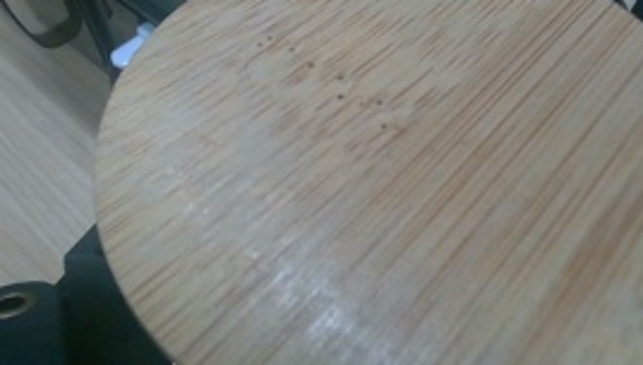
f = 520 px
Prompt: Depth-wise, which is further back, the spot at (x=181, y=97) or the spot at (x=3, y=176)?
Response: the spot at (x=3, y=176)

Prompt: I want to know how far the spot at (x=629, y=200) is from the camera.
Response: 2.6 inches

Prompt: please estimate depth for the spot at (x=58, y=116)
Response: 12.9 inches

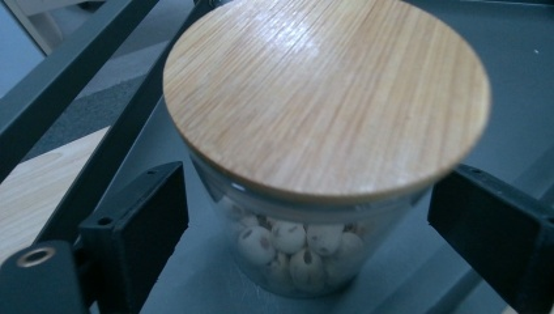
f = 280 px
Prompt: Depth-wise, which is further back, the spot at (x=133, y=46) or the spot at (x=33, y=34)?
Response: the spot at (x=133, y=46)

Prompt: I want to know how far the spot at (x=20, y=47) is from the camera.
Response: 42.2 inches

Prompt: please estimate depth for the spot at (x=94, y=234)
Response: 2.4 inches

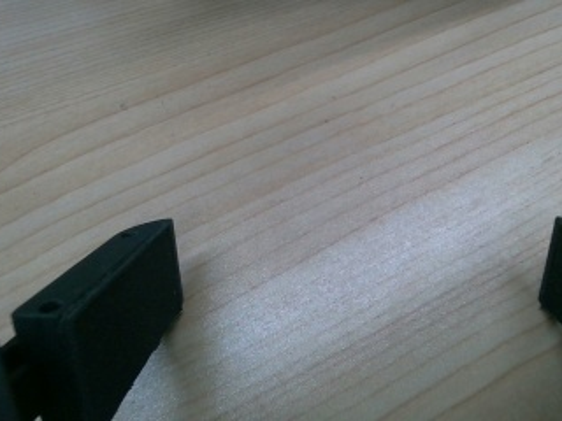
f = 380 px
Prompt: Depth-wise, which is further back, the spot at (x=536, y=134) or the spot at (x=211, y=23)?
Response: the spot at (x=211, y=23)

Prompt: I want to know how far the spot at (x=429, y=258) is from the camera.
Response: 4.4 inches

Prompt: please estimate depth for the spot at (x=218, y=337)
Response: 4.2 inches

